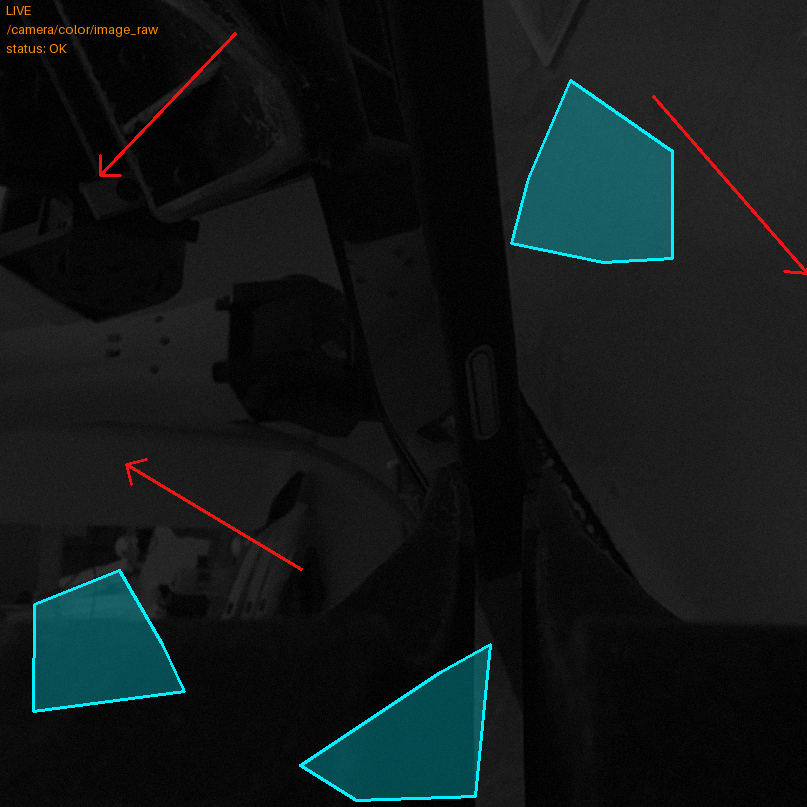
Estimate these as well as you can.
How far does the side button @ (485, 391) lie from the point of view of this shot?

11.1 centimetres

